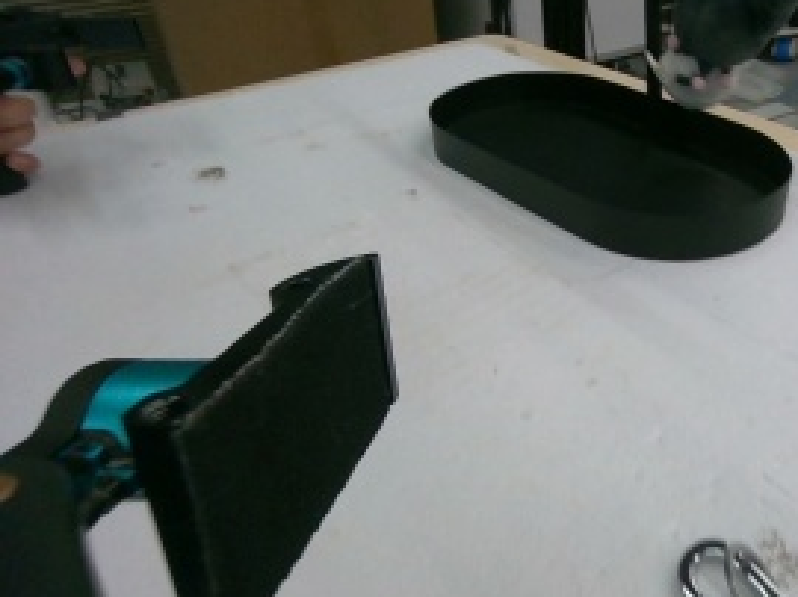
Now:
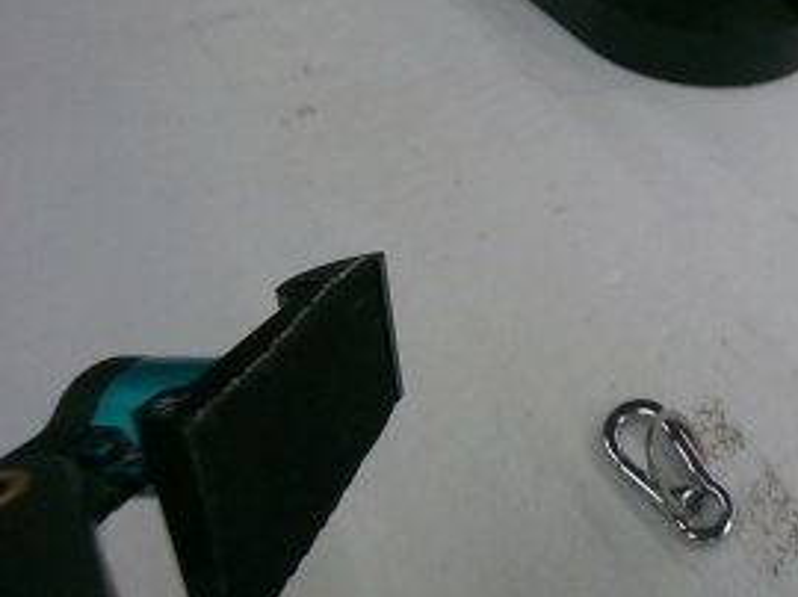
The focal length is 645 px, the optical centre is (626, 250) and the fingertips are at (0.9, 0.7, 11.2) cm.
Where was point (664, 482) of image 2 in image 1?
out of view
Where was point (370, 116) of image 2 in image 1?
[405, 325]
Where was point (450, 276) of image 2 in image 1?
[504, 456]
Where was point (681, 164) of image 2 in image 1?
[690, 327]
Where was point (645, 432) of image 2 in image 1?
[722, 573]
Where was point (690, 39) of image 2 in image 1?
[677, 222]
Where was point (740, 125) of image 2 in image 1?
[732, 287]
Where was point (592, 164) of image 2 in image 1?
[612, 338]
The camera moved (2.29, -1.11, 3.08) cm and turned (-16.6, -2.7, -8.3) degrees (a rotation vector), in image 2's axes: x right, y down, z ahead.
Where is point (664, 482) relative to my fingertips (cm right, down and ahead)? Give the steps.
In image 1: out of view, so can't triangulate
Estimated depth ≈ 18.8 cm
Right of the camera = (x - centre x) * depth / focal length = (664 - 626) * 18.8 / 645 = 1.1 cm
Down from the camera = (y - centre y) * depth / focal length = (482 - 250) * 18.8 / 645 = 6.8 cm
From the fingertips = (right, down, depth) - fingertips = (1.1, 6.8, 18.8) - (0.9, 0.7, 11.2) = (0.2, 6.1, 7.6) cm
Between the fingers? no
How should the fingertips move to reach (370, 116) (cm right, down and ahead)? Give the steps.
In image 1: (405, 325)
Lens distortion: small
With the camera's turn undone = (405, 325) rotated by (16.6, 2.7, 8.3) degrees = (441, 107)
Parallax in x = 441 - 370 = 71 px
Pixels from centre = 441 - 626 = -185 px
Depth = (focal length * move right - pixels from centre * move ahead) / parallax = (645 * 2.29 - (-185) * 3.08) / 71 = (1477.05 - (-569.8)) / 71 = 2046.85 / 71 = 28.8 cm
Right of the camera = (x - centre x) * depth / focal length = (370 - 626) * 28.8 / 645 = -11.4 cm
Down from the camera = (y - centre y) * depth / focal length = (116 - 250) * 28.8 / 645 = -6.0 cm
From the fingertips = (right, down, depth) - fingertips = (-11.4, -6.0, 28.8) - (0.9, 0.7, 11.2) = (-12.3, -6.7, 17.6) cm
Between the fingers? no
